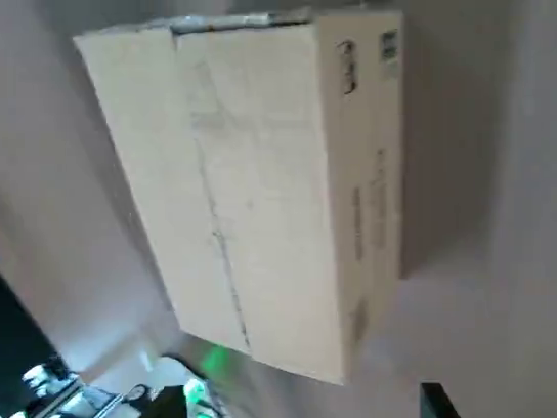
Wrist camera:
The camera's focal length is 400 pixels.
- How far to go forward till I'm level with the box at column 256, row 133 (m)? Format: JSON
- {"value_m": 0.166}
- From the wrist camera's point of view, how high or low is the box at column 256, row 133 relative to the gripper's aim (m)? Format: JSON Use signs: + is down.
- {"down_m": -0.124}
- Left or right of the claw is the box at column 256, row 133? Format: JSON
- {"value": "left"}
